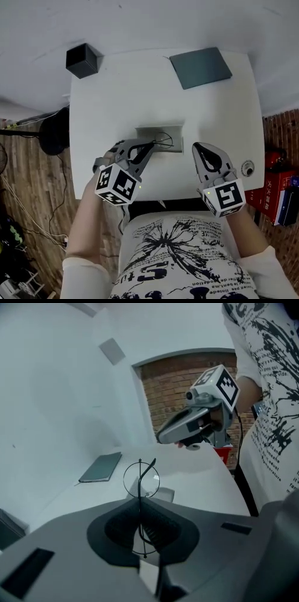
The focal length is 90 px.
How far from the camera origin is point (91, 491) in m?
0.28

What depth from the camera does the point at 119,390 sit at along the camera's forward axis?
746 mm

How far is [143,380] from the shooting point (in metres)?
0.84

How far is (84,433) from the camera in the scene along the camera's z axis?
0.43 m

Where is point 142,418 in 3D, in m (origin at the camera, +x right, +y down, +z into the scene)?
(-0.064, -0.329, 0.860)

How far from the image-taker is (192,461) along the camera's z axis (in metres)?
0.34

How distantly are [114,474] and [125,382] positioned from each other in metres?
0.83

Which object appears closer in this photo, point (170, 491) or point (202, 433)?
point (202, 433)

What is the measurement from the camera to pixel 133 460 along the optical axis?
44.0 cm

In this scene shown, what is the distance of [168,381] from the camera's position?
0.81 meters

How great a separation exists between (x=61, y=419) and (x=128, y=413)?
0.63 meters

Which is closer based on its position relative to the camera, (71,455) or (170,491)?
(170,491)

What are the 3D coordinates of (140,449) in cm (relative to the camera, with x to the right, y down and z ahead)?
(-5.6, -2.0, 54.4)

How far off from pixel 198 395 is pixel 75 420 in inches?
20.84

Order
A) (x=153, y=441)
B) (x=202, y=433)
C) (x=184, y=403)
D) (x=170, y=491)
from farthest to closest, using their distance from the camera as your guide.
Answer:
(x=153, y=441), (x=184, y=403), (x=170, y=491), (x=202, y=433)

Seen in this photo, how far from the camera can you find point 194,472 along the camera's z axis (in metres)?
0.29

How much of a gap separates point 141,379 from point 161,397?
0.29m

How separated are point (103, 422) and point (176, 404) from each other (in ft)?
2.55

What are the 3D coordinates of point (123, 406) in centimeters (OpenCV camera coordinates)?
(-25.0, -45.6, 81.3)

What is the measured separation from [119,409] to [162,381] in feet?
1.81

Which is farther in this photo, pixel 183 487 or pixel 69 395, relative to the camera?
pixel 69 395

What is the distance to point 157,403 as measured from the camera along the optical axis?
950mm

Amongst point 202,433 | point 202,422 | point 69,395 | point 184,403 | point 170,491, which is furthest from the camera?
point 184,403
